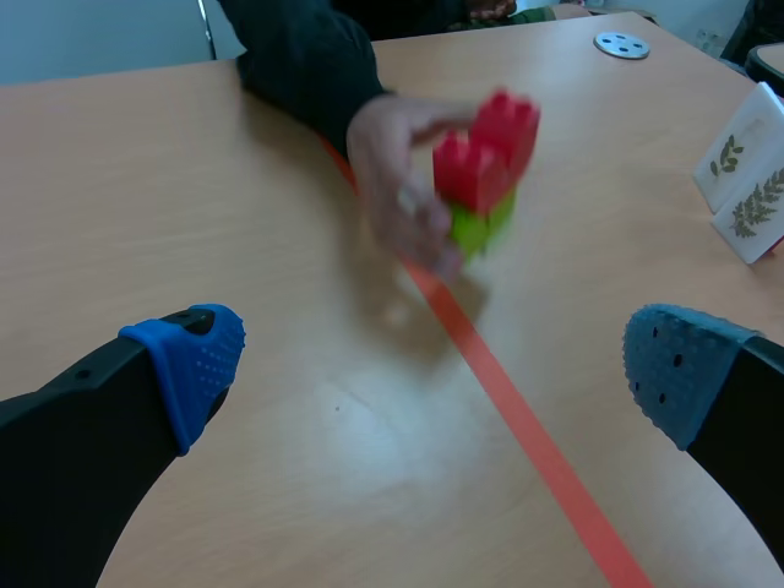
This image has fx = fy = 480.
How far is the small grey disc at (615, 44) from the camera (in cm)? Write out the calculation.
True span ≈ 6.9 cm
Edge pixels: (593, 40), (648, 51)
Span in the image = √((648 - 593)² + (51 - 40)²) = 56 px
Distance from the camera = focal length · true span / span in the image = 480 · 6.9 / 56 = 59.1 cm
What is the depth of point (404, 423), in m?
0.28
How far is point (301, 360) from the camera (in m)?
0.30
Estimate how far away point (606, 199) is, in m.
0.42
